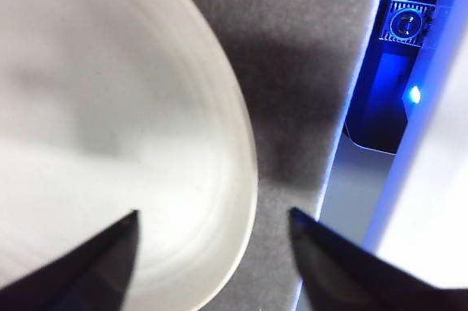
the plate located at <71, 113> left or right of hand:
Left.
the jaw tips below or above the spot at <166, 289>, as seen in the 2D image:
Above.
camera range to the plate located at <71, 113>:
16 centimeters.
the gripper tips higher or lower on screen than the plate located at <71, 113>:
Lower.
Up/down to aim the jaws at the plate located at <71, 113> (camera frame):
Up.
